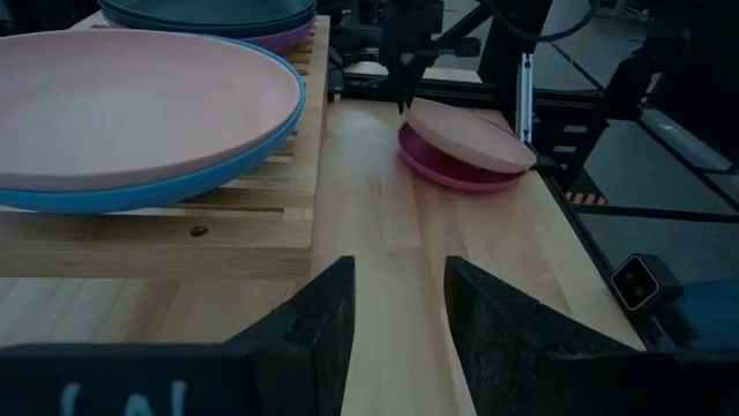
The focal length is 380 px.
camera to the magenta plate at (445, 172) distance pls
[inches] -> Roughly 20.1 inches.
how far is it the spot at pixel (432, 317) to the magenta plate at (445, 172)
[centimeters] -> Roughly 22.2 centimeters.
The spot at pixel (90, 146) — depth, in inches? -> Roughly 7.8 inches.
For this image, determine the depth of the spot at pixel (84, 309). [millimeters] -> Roughly 323 millimeters.
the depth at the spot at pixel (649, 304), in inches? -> Roughly 13.9 inches.
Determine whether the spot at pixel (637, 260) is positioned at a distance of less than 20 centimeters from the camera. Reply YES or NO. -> NO.
